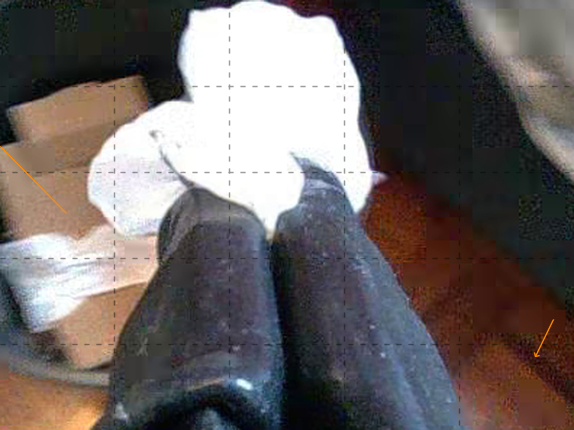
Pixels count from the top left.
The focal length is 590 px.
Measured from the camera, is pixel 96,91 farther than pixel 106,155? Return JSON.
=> {"estimate": true}
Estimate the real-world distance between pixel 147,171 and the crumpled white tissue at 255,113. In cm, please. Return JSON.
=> {"estimate_cm": 1.9}
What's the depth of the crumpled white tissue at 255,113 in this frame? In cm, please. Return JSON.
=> {"estimate_cm": 9.1}
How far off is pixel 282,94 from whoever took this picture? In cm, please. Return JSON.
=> {"estimate_cm": 9.8}
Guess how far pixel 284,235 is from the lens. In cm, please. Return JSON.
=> {"estimate_cm": 6.8}
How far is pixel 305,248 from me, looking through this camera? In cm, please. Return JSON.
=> {"estimate_cm": 6.5}
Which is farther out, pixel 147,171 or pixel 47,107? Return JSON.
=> {"estimate": "pixel 47,107"}
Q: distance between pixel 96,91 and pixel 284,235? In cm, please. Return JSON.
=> {"estimate_cm": 44.4}
